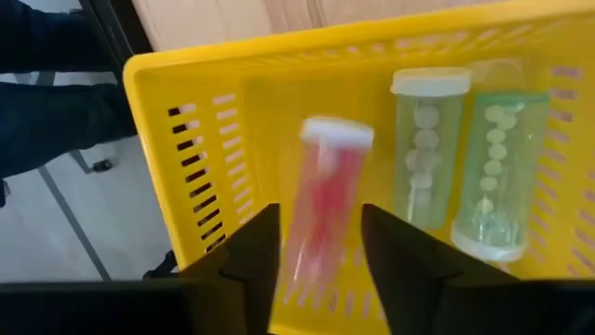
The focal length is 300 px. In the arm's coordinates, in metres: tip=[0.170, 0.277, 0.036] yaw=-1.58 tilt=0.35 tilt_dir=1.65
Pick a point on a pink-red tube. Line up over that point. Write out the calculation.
Pink-red tube: at (320, 201)
Where the gripper would land: (334, 201)
Offset right in the image ~ -0.006 m
Offset up in the image ~ -0.001 m
Image right, in the arm's axes = (cos(yaw), sin(yaw)) = (cos(-1.58), sin(-1.58)) = (-0.009, -1.000)
Image up, in the arm's axes = (-sin(yaw), cos(yaw)) = (1.000, -0.009)
Move = offset right * image right + offset up * image up = -0.006 * (-0.009, -1.000) + (-0.001) * (1.000, -0.009) = (-0.001, 0.006) m
Target = tip + move = (0.170, 0.277) + (-0.001, 0.006) = (0.169, 0.283) m
Distance to move = sqrt((-0.001)**2 + 0.006**2) = 0.006 m
Lined up before moving (within 0.02 m)? 0.006 < 0.02, so yes
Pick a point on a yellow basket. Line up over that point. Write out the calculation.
Yellow basket: at (186, 140)
Where the gripper would land: (334, 201)
Offset right in the image ~ -0.061 m
Offset up in the image ~ 0.021 m
Image right, in the arm's axes = (cos(yaw), sin(yaw)) = (cos(-1.58), sin(-1.58)) = (-0.009, -1.000)
Image up, in the arm's axes = (-sin(yaw), cos(yaw)) = (1.000, -0.009)
Move = offset right * image right + offset up * image up = -0.061 * (-0.009, -1.000) + 0.021 * (1.000, -0.009) = (0.022, 0.061) m
Target = tip + move = (0.170, 0.277) + (0.022, 0.061) = (0.192, 0.338) m
Distance to move = sqrt(0.022**2 + 0.061**2) = 0.065 m
Lined up before moving (within 0.02 m)? 0.065 >= 0.02, so no
